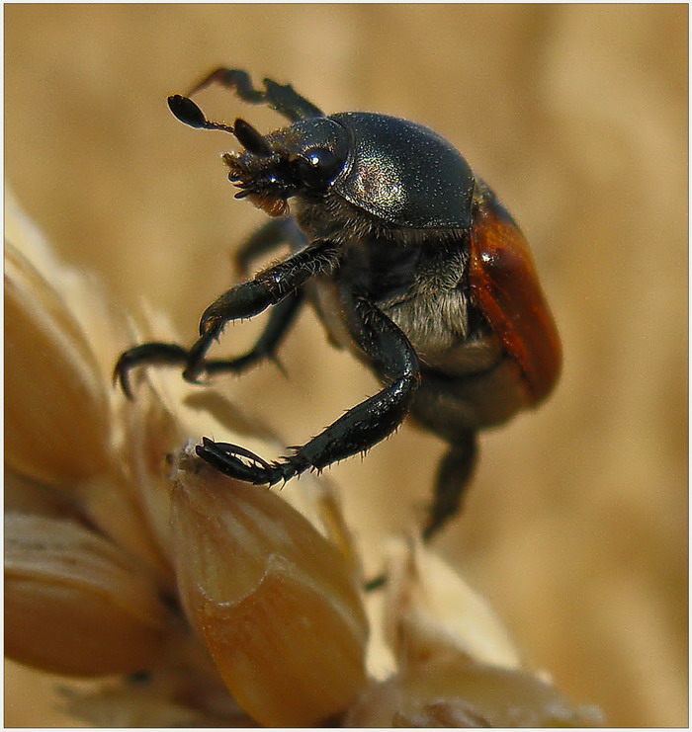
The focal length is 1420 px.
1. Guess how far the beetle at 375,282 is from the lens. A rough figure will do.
Roughly 4cm.
